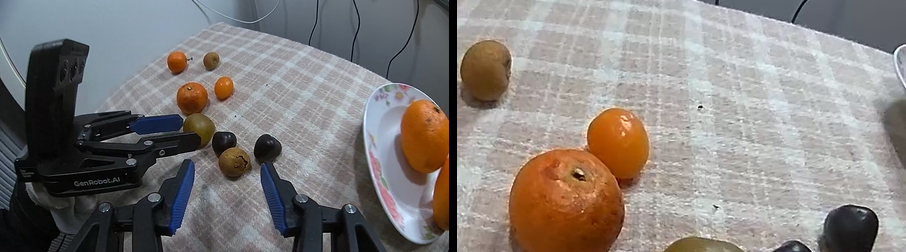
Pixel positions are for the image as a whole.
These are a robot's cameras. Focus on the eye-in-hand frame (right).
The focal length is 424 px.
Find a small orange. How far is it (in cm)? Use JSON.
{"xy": [618, 143], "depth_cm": 15.8}
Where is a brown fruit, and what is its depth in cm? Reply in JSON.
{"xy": [486, 70], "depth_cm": 16.0}
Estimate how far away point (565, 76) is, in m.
0.197
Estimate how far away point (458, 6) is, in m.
0.212
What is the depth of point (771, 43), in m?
0.280
